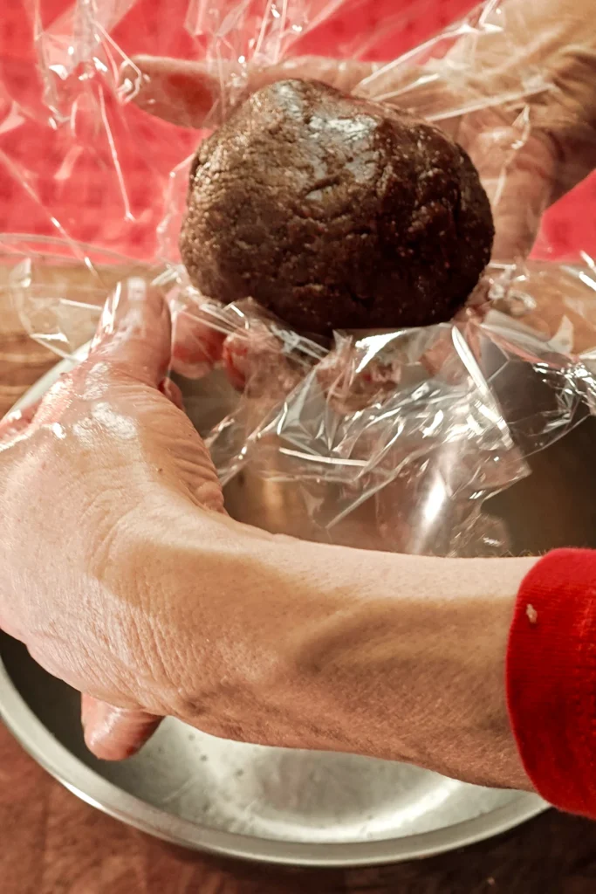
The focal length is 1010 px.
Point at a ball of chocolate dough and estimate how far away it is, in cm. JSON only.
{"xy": [336, 212], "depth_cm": 38.5}
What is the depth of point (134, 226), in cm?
51.0
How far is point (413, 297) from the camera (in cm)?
40.5
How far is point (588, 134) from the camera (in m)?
0.501
